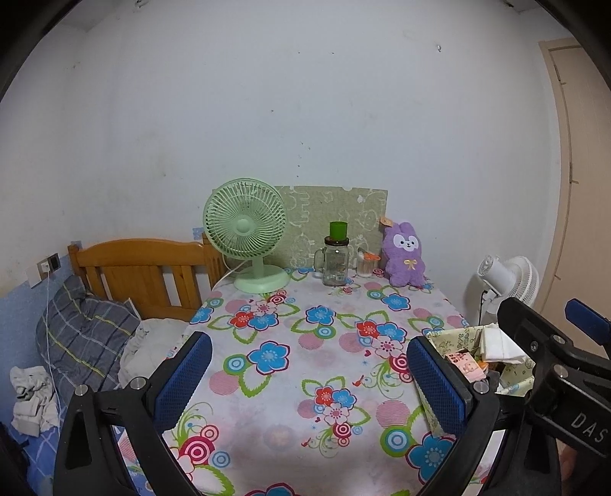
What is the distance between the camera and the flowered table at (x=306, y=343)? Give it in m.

Close to 0.470 m.

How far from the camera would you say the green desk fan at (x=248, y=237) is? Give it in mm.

Depth: 555 mm.

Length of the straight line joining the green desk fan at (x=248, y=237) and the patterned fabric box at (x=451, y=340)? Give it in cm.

They're about 49.1 cm apart.

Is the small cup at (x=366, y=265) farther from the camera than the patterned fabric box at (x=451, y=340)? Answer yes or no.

Yes

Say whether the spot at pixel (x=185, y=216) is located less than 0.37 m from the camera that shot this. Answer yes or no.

No

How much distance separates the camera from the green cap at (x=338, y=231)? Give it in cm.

Estimated at 65.2 cm.

